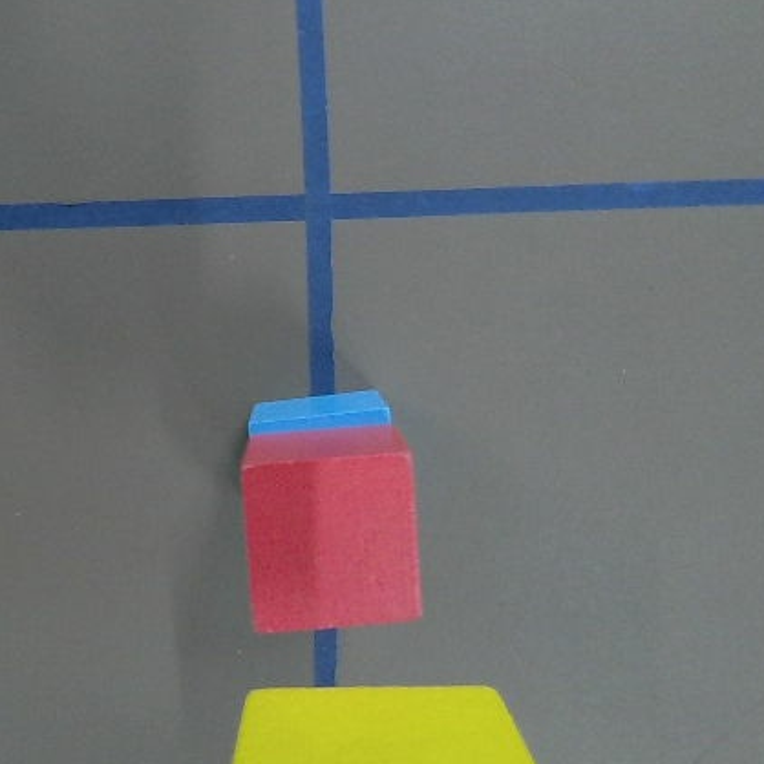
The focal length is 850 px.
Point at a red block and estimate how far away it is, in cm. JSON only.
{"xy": [329, 536], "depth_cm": 24.9}
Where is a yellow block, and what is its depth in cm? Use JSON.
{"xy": [375, 746], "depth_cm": 14.3}
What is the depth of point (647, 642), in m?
0.348
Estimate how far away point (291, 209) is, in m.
0.325
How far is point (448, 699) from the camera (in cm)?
15.6
